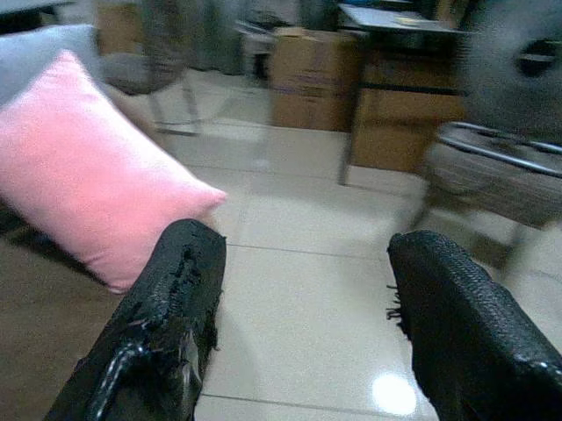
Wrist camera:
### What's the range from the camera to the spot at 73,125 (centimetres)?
61.2

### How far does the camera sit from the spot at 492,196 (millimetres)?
1044

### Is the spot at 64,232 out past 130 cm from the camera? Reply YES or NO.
NO.

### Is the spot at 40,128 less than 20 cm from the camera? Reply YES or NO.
NO.

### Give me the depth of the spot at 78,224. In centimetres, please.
57.7

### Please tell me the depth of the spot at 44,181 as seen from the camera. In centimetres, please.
57.9

